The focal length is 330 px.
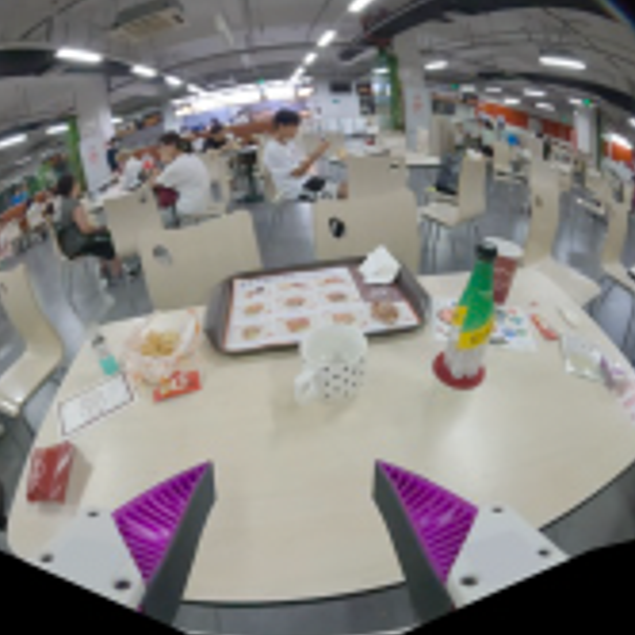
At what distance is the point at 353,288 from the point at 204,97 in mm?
7282

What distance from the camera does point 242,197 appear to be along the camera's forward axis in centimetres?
420.3

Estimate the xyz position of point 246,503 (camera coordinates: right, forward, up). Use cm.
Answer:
(-8.1, 34.4, -21.7)

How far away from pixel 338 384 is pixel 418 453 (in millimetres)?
140

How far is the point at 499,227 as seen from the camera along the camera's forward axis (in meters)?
3.156

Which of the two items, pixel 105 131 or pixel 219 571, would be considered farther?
pixel 105 131

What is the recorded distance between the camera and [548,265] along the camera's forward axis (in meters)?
1.483

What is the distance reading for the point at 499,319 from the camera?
598 mm

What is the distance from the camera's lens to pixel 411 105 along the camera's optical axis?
546.0 cm

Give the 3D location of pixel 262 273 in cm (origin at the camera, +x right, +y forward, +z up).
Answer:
(-13.0, 78.2, 10.6)

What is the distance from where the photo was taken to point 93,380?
53.2cm

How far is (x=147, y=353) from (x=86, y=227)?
2378mm

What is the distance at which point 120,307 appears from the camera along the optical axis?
2.309 m

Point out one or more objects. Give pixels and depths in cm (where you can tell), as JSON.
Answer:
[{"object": "flat tray", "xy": [311, 304], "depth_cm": 66.8}, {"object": "small clear cup", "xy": [334, 369]}, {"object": "round white table", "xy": [307, 453], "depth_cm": 40.1}, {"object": "green bottle", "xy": [472, 300], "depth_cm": 40.3}]

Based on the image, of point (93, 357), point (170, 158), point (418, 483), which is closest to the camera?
point (418, 483)

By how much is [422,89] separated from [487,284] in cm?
706.4

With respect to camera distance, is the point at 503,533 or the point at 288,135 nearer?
the point at 503,533

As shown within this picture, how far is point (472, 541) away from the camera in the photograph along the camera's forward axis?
7.2 centimetres
